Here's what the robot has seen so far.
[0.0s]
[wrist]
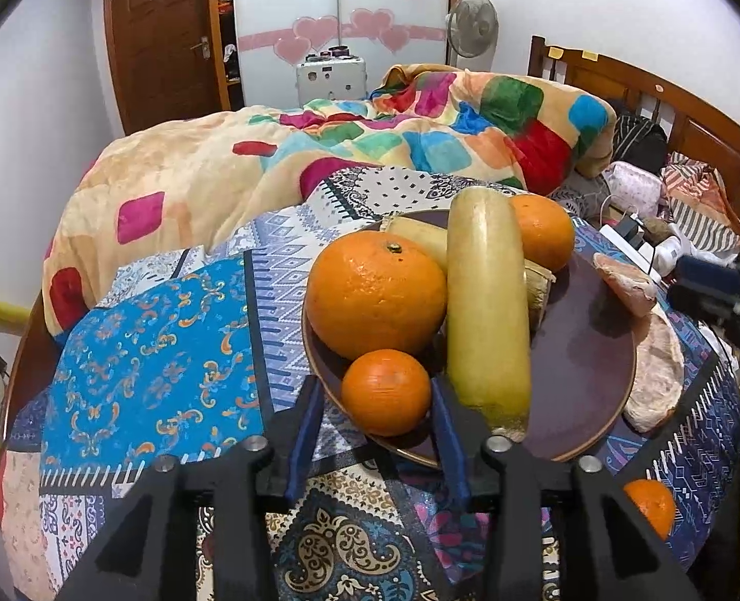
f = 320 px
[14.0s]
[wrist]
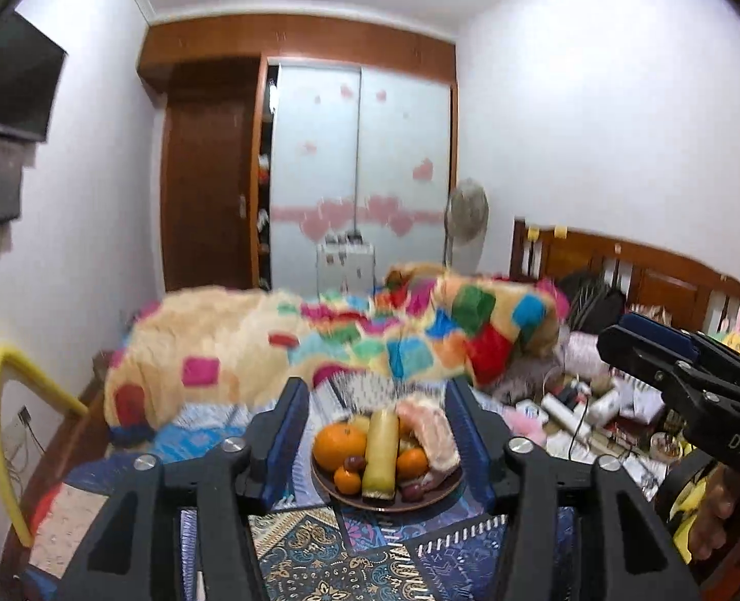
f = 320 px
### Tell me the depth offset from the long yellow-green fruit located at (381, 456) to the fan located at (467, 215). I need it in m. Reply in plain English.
The fan located at (467, 215) sits 1.590 m further back.

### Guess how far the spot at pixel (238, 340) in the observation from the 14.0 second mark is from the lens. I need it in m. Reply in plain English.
The spot at pixel (238, 340) in the observation from the 14.0 second mark sits about 0.756 m away.

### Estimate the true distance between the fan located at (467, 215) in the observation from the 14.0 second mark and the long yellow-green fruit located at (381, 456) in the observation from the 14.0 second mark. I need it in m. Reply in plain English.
I get 1.848 m.

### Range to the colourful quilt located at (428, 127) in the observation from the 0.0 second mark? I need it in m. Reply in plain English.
It's roughly 0.562 m from the lens.

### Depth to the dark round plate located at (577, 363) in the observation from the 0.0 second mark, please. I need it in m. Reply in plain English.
0.143 m or so.

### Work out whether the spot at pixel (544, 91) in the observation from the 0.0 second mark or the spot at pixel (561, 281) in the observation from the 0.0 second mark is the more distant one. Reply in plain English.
The spot at pixel (544, 91) in the observation from the 0.0 second mark is more distant.

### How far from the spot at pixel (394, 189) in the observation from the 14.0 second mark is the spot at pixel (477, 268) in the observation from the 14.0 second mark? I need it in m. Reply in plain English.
I get 0.849 m.

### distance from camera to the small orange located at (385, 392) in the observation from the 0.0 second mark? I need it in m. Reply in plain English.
It's roughly 0.108 m from the lens.

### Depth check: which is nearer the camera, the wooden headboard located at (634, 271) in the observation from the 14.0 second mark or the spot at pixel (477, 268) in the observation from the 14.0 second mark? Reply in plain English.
Looks like the wooden headboard located at (634, 271) in the observation from the 14.0 second mark.

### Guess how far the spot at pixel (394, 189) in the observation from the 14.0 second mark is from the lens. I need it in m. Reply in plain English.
Depth: 2.262 m.

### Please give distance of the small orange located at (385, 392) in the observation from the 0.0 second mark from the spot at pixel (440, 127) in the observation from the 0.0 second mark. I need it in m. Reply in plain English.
~0.623 m

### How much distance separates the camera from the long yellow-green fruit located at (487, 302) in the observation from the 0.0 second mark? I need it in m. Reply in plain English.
That's 0.117 m.

